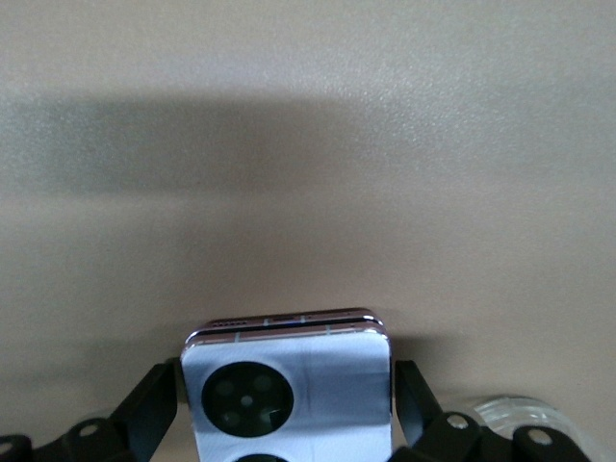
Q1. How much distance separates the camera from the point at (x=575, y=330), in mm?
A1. About 146 mm.

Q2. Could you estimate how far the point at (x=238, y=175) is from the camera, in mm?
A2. About 126 mm.

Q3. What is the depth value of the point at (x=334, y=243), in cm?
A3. About 13.4 cm.

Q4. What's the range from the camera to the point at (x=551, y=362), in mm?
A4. About 150 mm.

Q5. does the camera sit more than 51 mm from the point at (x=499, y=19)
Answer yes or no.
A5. Yes.

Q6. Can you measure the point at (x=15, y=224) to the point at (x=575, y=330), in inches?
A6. About 8.4 in.

